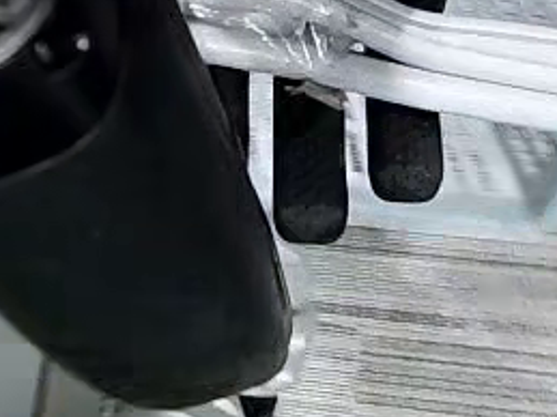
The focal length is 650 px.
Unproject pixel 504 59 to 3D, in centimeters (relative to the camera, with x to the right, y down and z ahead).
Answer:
(3.3, -2.2, 9.4)

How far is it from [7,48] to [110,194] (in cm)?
1.8

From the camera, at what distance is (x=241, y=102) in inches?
4.21

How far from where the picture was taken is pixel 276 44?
94 millimetres

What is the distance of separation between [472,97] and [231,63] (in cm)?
3.7

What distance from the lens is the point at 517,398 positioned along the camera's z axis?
64.8 centimetres

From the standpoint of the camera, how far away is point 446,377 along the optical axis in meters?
0.652

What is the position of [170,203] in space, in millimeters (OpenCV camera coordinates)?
(-11, -1, 64)

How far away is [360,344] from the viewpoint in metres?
0.657

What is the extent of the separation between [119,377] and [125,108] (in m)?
0.041

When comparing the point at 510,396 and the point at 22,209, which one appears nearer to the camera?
the point at 22,209

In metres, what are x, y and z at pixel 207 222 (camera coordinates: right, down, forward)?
(-0.008, 0.001, 0.070)

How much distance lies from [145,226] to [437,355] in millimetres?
627

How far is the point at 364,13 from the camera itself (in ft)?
0.302

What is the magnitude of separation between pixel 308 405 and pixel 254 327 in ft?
1.961

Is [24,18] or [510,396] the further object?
[510,396]

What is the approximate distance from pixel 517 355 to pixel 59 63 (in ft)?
2.184

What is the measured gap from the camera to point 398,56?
9.5 cm

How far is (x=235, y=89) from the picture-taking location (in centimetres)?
10.5

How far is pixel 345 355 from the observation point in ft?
2.158
